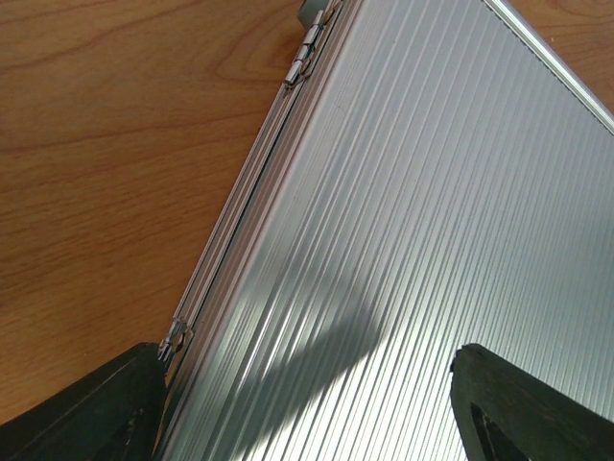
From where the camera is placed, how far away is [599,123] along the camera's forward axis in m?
0.176

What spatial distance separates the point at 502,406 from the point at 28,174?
14.6 cm

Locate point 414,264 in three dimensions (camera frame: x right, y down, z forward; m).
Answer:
(0.036, 0.011, 0.121)

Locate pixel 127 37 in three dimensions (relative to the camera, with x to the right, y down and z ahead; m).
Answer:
(-0.064, -0.070, 0.134)

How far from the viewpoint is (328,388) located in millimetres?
105

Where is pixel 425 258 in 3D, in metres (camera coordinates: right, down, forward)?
(0.040, 0.009, 0.123)

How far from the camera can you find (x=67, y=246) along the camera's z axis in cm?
12.4

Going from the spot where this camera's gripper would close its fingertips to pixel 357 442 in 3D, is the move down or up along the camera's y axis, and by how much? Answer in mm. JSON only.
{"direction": "down", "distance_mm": 26}

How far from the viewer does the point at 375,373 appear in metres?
0.112

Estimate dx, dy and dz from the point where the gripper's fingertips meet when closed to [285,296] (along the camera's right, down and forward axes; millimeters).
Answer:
(-6, -18, 6)

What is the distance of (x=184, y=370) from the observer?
0.309 ft

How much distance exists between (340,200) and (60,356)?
0.104m

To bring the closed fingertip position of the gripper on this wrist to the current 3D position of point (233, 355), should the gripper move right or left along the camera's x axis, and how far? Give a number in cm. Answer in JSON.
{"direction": "left", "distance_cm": 1.9}

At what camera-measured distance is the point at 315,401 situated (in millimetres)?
103

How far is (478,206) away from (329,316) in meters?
0.071

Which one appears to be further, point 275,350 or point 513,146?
point 513,146

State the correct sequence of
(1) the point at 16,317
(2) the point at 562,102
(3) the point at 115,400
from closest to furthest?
(3) the point at 115,400, (1) the point at 16,317, (2) the point at 562,102

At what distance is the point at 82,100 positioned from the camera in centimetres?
12.7

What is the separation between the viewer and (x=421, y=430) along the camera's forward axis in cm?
11.9

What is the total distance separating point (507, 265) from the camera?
140mm

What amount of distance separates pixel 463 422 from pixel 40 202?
139 mm

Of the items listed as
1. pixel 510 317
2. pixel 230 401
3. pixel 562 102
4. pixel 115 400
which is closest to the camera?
pixel 115 400

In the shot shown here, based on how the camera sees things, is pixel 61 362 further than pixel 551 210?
No

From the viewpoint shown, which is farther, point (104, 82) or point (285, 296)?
point (104, 82)

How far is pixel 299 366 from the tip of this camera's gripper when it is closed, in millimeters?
7

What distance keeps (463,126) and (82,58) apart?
136mm

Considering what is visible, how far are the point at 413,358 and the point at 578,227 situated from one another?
106 millimetres
